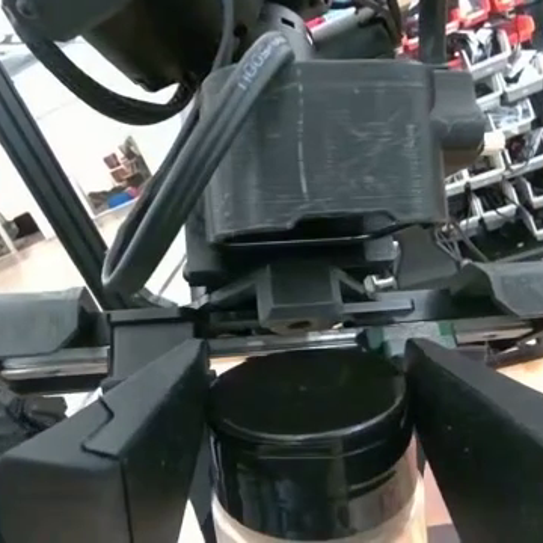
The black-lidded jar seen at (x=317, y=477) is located 0.031 m from the end effector's fingertips.
